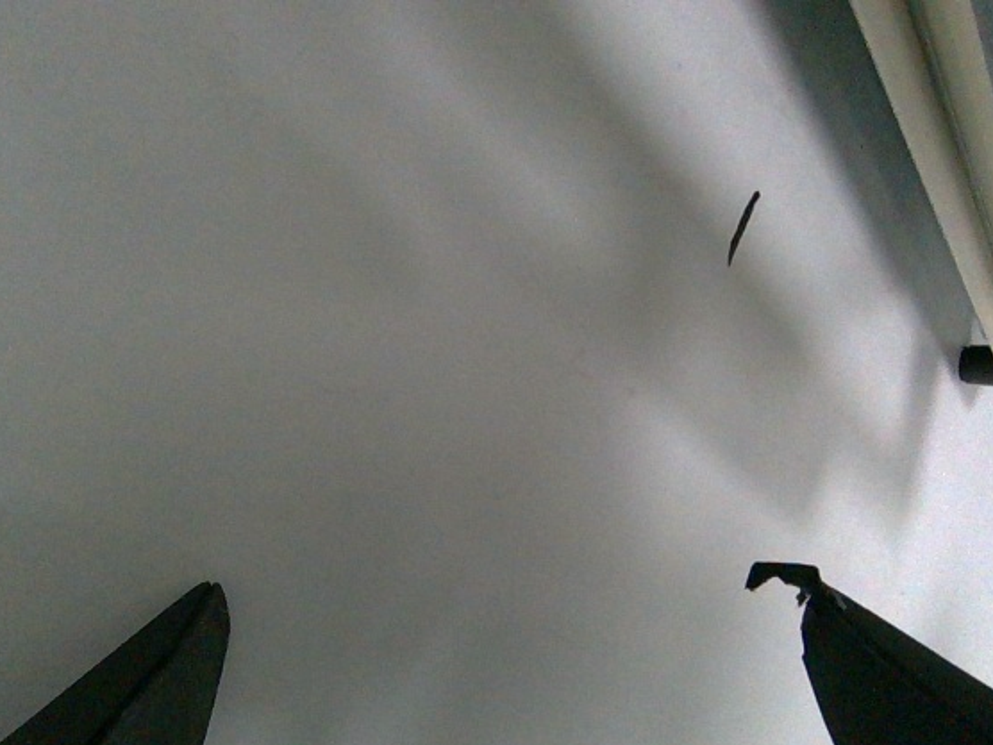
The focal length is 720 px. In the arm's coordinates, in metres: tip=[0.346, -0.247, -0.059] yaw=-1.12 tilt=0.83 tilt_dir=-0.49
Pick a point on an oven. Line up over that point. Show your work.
Oven: at (954, 161)
Going straight down, the gripper lands at: (392, 557)
Gap right in the picture ≈ 0.134 m
Gap up in the picture ≈ 0.085 m
Picture right, in the arm's axes = (cos(yaw), sin(yaw)) = (cos(-1.12), sin(-1.12)) = (0.436, -0.900)
Picture up, in the arm's axes = (-sin(yaw), cos(yaw)) = (0.900, 0.436)
Move = gap right · picture right + gap up · picture up = 0.134 · (0.436, -0.900) + 0.085 · (0.900, 0.436) = (0.135, -0.084) m
Target = tip + move = (0.346, -0.247) + (0.135, -0.084) = (0.481, -0.331) m
Length of the move = √(0.135² + (-0.084)²) = 0.159 m
Lined up to begin with (within 0.02 m)? 0.159 ≥ 0.02, so no
